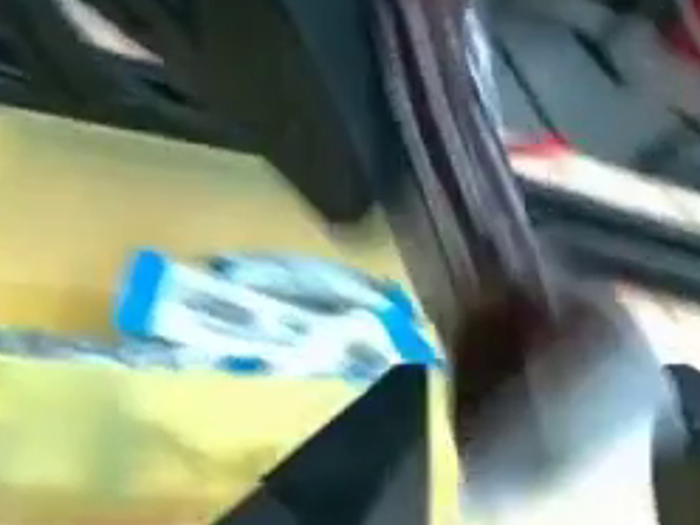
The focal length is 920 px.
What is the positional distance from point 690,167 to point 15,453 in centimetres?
314.9

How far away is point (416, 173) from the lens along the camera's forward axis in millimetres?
104

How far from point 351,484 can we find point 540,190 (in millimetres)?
548

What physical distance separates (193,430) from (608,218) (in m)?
0.39

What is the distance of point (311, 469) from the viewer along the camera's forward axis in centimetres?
7.8

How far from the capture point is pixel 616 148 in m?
2.97

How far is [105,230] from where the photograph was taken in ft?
1.23

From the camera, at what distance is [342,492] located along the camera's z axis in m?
0.07

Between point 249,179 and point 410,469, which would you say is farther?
point 249,179

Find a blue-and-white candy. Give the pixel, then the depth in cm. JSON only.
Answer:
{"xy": [255, 311], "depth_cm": 34.8}

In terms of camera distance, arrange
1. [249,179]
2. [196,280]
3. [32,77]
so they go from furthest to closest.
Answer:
[32,77] > [249,179] > [196,280]

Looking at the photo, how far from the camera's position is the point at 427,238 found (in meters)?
0.10

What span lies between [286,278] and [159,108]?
0.14 meters

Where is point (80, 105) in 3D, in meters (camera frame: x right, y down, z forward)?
(-0.122, -0.072, 0.443)

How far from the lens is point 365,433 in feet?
0.28

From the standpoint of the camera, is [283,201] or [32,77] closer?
[283,201]

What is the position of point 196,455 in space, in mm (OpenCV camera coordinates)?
(-46, 59, 290)

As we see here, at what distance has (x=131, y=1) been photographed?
5.43 inches
